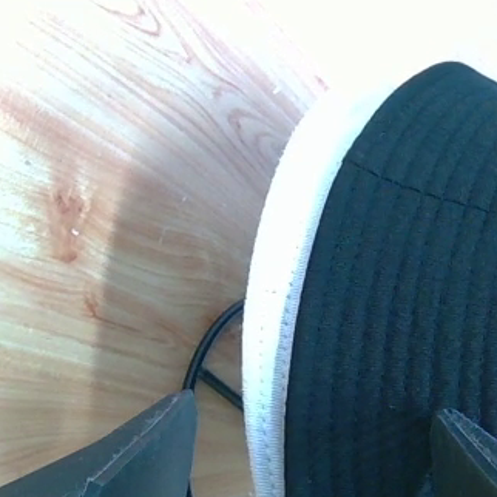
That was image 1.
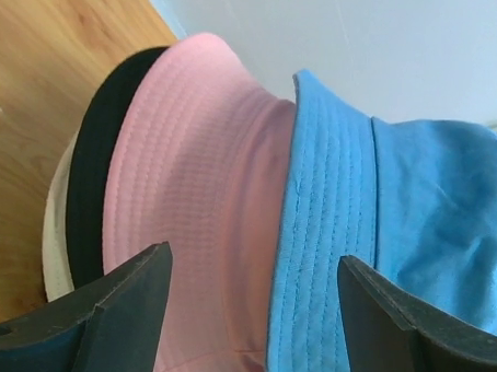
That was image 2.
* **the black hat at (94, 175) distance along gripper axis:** 2.6 in.
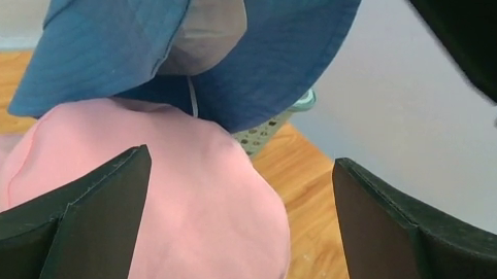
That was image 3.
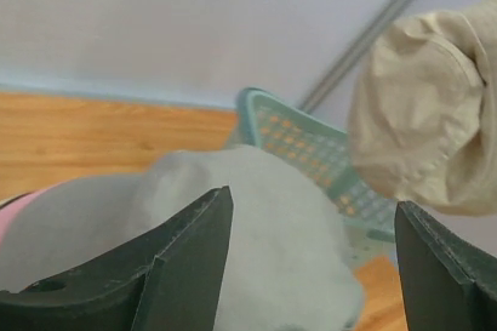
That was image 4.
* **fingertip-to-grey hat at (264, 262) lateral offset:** Left by 1.0 in.
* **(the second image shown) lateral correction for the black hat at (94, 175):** Left.
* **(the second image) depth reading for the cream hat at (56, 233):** 8.2 in.
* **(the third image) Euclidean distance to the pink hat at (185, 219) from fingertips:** 2.5 in.
